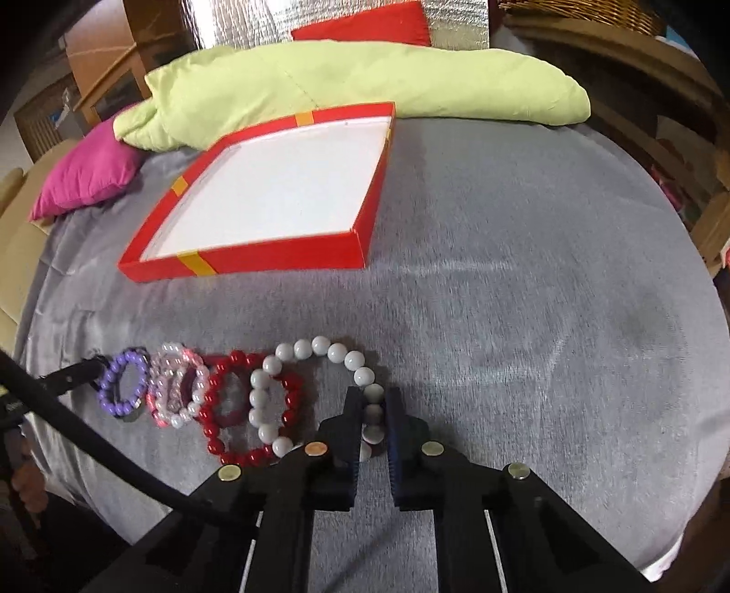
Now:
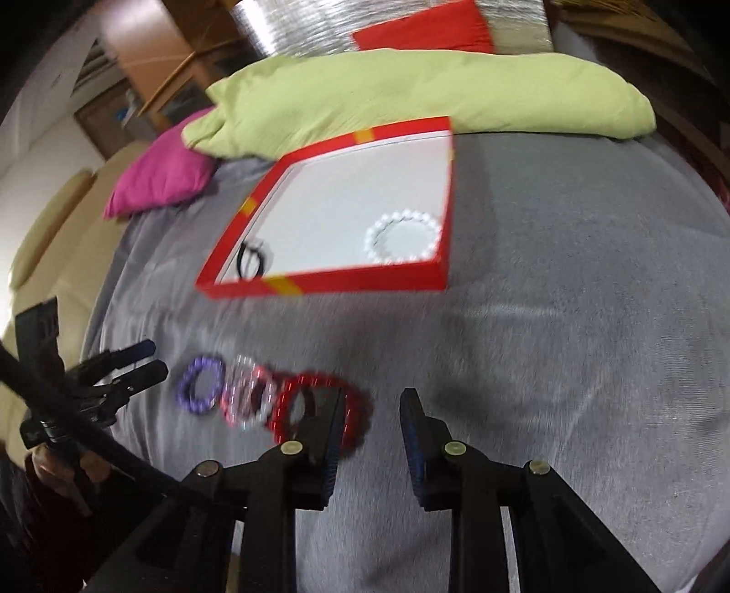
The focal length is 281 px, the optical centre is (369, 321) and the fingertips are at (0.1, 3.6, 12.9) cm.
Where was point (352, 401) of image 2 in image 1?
[289, 379]
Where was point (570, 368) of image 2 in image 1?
[535, 314]
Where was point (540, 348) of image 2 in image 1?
[499, 297]
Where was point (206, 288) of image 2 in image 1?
[131, 266]
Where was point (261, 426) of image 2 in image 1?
[193, 421]
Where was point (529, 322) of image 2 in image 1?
[483, 274]
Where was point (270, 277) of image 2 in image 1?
[197, 252]
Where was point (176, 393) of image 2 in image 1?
[100, 398]
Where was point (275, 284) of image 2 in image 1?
[202, 261]
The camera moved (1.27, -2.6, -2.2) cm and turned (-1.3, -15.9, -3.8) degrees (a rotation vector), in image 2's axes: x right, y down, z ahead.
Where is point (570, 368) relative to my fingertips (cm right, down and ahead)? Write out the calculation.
Same point in image 1: (535, 314)
Lens distortion: too large to triangulate
Depth by eye ≈ 13.1 cm
Right of the camera ≈ 11.7 cm
Down from the camera ≈ 2.8 cm
Offset = (right, down, depth) - fingertips = (11.7, 2.8, 13.1) - (0.1, 3.6, 12.9) = (11.6, -0.8, 0.2) cm
Between the fingers? no
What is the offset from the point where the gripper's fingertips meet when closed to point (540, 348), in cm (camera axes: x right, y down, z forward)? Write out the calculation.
Same point in image 1: (499, 297)
Lens distortion: too large to triangulate
Depth by eye ≈ 14.4 cm
Right of the camera ≈ 10.2 cm
Down from the camera ≈ 1.6 cm
Offset = (right, down, depth) - fingertips = (10.2, 1.6, 14.4) - (0.1, 3.6, 12.9) = (10.1, -2.0, 1.5) cm
Between the fingers? no
